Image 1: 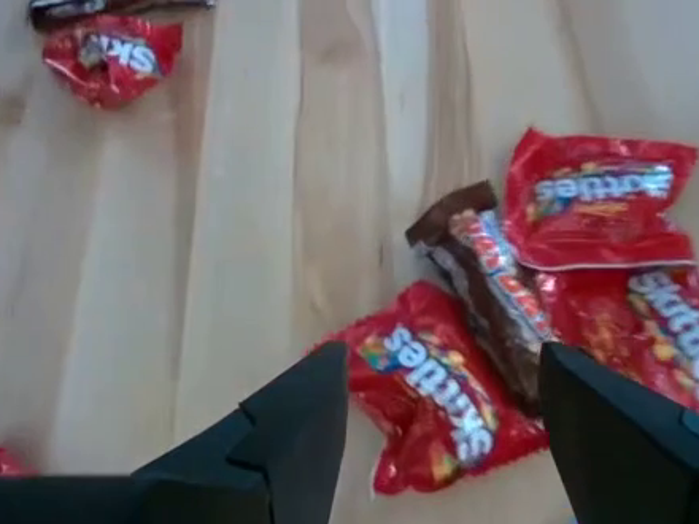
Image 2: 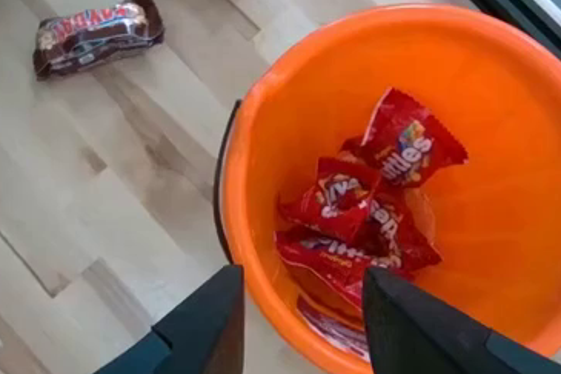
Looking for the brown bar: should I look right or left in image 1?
right

